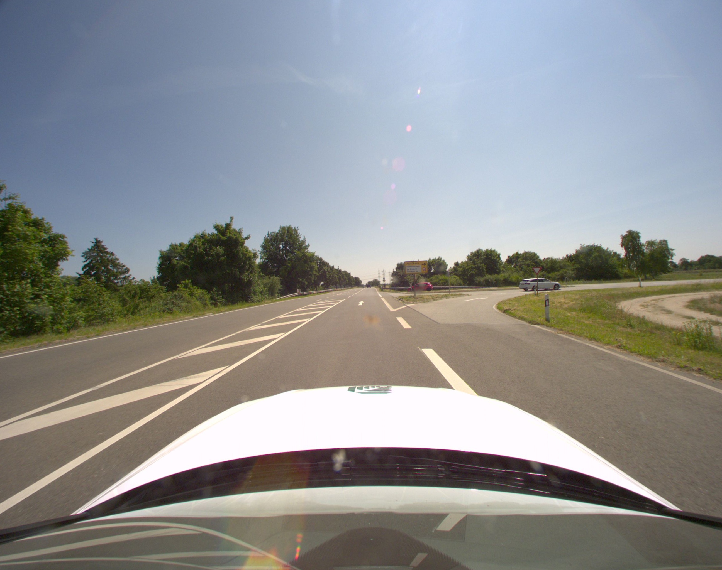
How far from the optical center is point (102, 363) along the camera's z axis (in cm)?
557

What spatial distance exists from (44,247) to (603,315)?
2451 cm

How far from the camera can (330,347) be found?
671cm

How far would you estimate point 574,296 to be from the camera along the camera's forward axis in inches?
919

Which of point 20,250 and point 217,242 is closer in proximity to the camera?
point 20,250

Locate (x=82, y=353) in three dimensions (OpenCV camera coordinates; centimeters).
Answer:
(-698, 169, 665)

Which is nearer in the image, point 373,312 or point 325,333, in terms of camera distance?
point 325,333

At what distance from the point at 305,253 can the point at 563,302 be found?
35.7 m

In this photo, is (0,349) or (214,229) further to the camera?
(214,229)

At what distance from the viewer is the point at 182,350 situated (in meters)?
6.62

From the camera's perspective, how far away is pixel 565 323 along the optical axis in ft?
29.8

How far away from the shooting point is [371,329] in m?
9.10

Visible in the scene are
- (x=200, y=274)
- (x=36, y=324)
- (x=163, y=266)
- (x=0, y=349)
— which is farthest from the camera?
(x=163, y=266)

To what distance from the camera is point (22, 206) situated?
12.7 meters

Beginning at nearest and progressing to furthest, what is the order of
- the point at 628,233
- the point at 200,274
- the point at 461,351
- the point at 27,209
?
1. the point at 461,351
2. the point at 27,209
3. the point at 200,274
4. the point at 628,233

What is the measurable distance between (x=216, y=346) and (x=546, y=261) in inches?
3368

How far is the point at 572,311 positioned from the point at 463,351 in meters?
12.6

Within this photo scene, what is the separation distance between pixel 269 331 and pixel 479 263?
2665 inches

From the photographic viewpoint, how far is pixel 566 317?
11615mm

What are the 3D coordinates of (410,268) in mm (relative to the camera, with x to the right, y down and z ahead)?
(4328, -1479, 26539)

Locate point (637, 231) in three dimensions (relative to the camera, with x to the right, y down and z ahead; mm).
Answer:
(53130, -10053, 52805)

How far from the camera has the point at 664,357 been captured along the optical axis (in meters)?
5.07

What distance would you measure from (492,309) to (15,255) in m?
20.6
